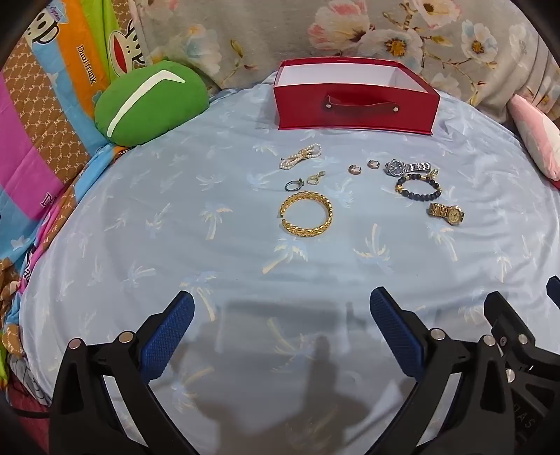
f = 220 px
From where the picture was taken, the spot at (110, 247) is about 235mm away.
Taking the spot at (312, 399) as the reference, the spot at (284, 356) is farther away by 26mm.
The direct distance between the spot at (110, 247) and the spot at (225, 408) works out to 256mm.
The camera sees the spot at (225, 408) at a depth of 115mm.
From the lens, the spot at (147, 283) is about 194mm away.
